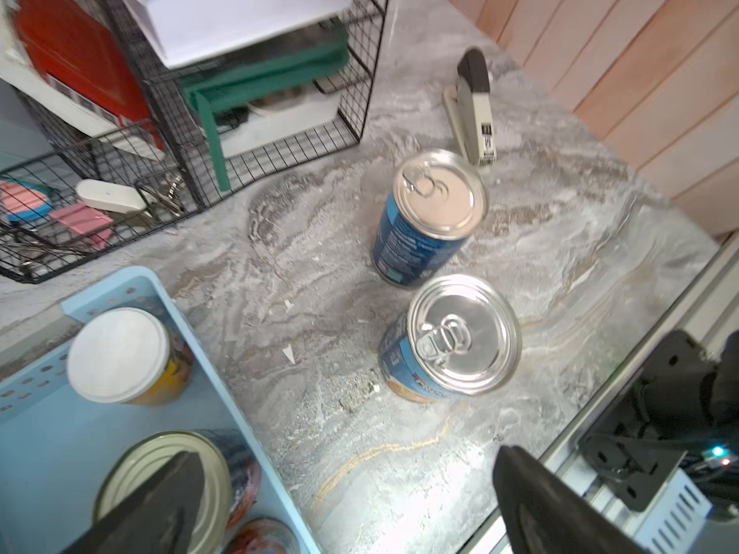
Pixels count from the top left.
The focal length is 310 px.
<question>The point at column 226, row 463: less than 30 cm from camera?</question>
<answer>Yes.</answer>
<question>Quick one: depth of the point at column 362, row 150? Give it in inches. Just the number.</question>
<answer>16.2</answer>
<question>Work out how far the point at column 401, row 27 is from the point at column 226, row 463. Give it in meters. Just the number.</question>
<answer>0.599</answer>
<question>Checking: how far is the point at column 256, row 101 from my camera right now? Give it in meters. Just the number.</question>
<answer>0.313</answer>
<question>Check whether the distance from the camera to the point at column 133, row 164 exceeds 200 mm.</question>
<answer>Yes.</answer>
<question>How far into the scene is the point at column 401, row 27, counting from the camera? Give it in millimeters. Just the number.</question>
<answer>510</answer>
